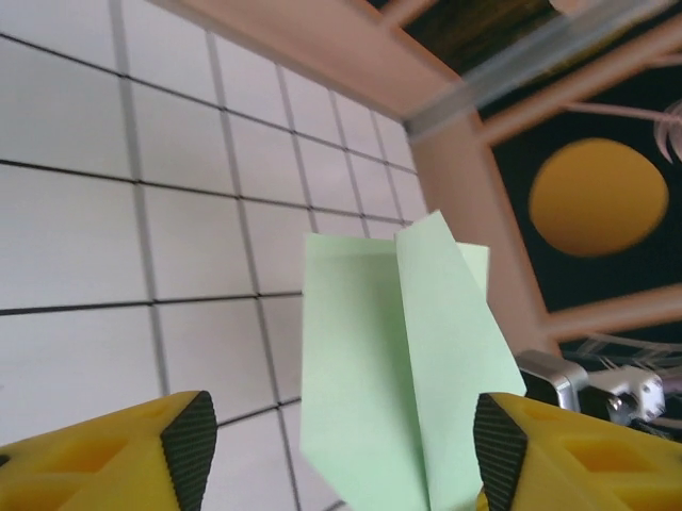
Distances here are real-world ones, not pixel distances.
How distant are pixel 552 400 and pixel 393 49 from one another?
1.840 feet

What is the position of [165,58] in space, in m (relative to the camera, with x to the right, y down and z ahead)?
(-0.166, -0.192, 0.400)

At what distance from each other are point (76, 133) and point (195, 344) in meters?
0.183

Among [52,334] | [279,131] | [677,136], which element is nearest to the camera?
[52,334]

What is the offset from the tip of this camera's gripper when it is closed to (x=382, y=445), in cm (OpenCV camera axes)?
(1.7, 4.8, 9.0)

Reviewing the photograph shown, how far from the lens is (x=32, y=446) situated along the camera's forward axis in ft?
0.217

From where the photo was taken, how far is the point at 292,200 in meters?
0.472

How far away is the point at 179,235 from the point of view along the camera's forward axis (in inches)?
13.83

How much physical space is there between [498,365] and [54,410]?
0.832 ft

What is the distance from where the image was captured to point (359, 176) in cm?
59.4

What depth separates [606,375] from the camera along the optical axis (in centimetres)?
21.7

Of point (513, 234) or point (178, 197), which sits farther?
point (513, 234)

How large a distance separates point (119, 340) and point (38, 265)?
0.230 ft

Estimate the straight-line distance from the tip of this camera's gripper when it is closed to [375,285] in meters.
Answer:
0.095

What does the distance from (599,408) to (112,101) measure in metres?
0.400

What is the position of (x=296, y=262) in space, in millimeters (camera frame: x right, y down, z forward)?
(-45, 5, 445)

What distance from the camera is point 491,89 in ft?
2.417

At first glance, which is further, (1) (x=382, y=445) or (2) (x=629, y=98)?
(2) (x=629, y=98)

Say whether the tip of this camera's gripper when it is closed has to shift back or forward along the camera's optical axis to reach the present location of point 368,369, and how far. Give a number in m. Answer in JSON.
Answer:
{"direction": "forward", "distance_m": 0.089}

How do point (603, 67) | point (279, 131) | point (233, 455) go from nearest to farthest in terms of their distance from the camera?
point (233, 455) → point (279, 131) → point (603, 67)

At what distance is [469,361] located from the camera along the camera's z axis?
17.7 centimetres

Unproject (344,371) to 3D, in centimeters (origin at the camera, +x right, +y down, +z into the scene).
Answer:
(0.2, 4.8, 17.9)

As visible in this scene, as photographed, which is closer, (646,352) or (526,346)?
(646,352)

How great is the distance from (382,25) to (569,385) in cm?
52.6

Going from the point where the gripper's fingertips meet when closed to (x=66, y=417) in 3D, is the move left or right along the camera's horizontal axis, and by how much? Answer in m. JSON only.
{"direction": "left", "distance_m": 0.168}

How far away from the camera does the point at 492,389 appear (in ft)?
0.595

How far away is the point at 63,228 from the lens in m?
0.286
